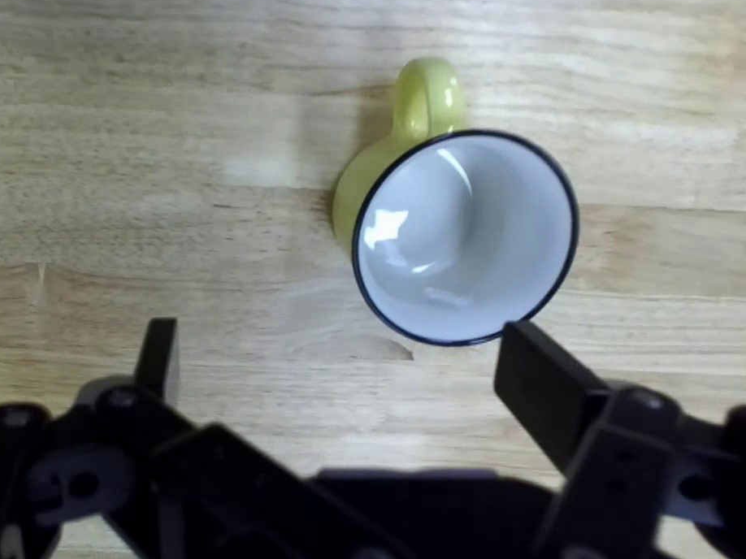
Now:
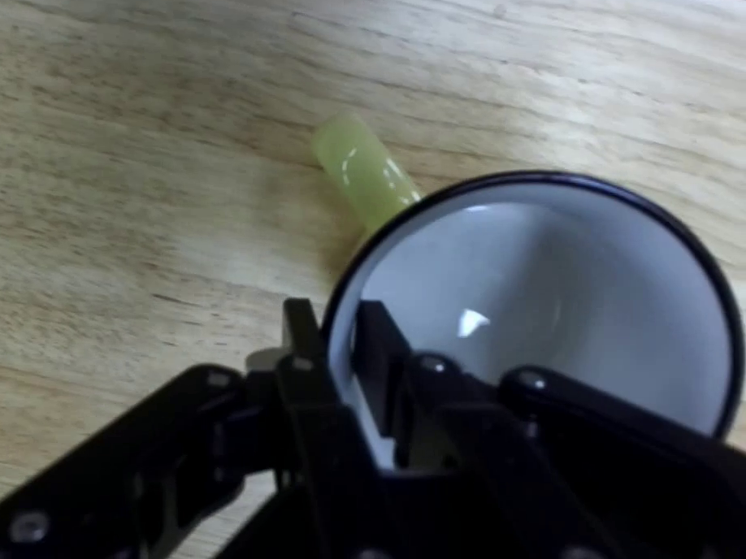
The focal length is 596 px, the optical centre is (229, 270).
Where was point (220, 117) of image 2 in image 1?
[240, 71]
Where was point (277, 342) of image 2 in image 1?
[306, 223]
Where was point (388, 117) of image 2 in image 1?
[355, 50]
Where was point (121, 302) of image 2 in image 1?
[190, 215]
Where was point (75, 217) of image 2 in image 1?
[149, 160]
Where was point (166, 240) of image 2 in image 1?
[216, 165]
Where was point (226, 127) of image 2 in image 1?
[245, 77]
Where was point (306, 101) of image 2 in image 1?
[298, 49]
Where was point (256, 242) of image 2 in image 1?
[278, 155]
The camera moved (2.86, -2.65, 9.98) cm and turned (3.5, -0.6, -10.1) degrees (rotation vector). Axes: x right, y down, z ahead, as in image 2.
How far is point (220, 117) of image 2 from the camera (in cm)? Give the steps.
Match in image 1: (240, 71)
Lens distortion: small
Corrected for the turn = (240, 71) rotated by (-3.5, 0.6, 10.1) degrees = (277, 116)
Shift in x = 277 - 220 = 57 px
Pixels from centre = 277 - 229 = 48 px
Depth = (focal length × move right - pixels from centre × move ahead) / shift = (596 × 2.86 - 48 × 9.98) / 57 = (1704.56 - 479.04) / 57 = 1225.52 / 57 = 21.5 cm
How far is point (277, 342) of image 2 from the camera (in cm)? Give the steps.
Match in image 1: (306, 223)
Lens distortion: small
Corrected for the turn = (306, 223) rotated by (-3.5, 0.6, 10.1) degrees = (316, 274)
Shift in y = 274 - 342 = -68 px
Pixels from centre = 274 - 270 = 4 px
Depth = (focal length × move down - pixels from centre × move ahead) / shift = (596 × (-2.65) - 4 × 9.98) / (-68) = (-1579.4 - 39.92) / (-68) = -1619.32 / (-68) = 23.8 cm
